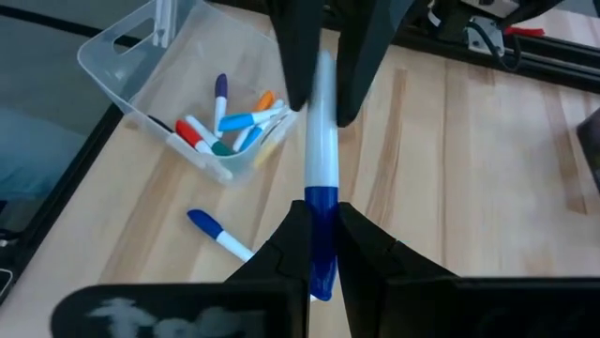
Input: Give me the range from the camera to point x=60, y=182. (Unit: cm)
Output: 30.2
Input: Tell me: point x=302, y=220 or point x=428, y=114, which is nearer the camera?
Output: point x=302, y=220
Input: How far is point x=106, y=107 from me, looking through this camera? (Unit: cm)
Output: 34.9
